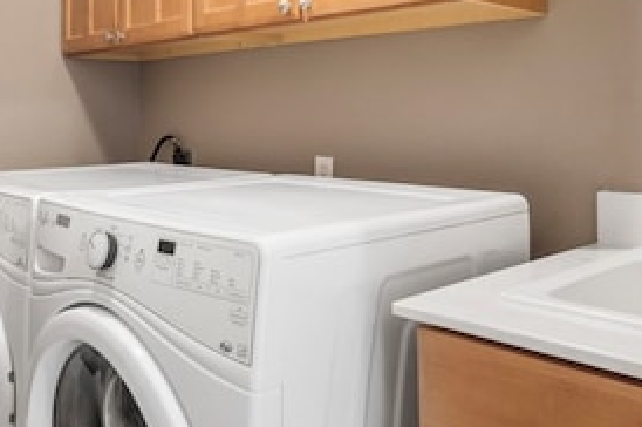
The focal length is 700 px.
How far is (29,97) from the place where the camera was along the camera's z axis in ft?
7.98

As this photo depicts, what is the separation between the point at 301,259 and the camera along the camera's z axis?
107cm

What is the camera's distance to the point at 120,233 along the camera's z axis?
1.25m

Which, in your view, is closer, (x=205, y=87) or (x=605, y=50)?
(x=605, y=50)

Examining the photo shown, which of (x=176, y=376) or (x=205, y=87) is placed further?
(x=205, y=87)

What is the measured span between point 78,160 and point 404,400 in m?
1.80

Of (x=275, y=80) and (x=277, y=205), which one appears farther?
(x=275, y=80)

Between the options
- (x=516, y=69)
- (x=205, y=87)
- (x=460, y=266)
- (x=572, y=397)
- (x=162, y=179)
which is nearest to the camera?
(x=572, y=397)

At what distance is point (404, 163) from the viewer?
1895mm

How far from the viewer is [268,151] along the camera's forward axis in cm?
225

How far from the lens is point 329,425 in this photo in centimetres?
114

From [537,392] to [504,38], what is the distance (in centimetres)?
96

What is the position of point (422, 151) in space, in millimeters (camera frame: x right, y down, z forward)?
(262, -170, 1855)

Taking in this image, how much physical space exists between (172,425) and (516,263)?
2.61 feet

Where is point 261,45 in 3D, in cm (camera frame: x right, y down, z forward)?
(-19, -54, 218)

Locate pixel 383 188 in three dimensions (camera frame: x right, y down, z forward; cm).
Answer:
(14, -7, 171)

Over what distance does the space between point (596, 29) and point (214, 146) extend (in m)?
1.36

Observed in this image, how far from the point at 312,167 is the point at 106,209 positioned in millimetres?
909

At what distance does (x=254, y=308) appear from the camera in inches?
40.2

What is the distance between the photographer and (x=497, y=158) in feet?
5.61

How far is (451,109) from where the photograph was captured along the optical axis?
179cm

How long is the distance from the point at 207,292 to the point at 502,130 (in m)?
0.92

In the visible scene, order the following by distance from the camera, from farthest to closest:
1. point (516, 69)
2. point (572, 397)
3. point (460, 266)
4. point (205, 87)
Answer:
point (205, 87) → point (516, 69) → point (460, 266) → point (572, 397)
